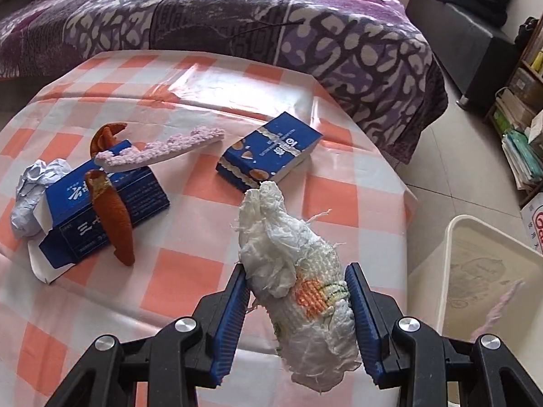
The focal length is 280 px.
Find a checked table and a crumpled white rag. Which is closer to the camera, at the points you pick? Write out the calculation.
Checked table: pixel (194, 274), depth ≈ 20.6 cm
Crumpled white rag: pixel (298, 279), depth ≈ 10.1 cm
Comparison: 10.1 < 20.6
Answer: crumpled white rag
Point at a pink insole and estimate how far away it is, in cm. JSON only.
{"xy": [158, 150], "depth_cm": 22.5}
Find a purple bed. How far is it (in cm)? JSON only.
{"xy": [212, 7], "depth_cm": 39.3}
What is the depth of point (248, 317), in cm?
19.4
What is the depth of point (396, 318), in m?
0.081
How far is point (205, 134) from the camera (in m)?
0.270
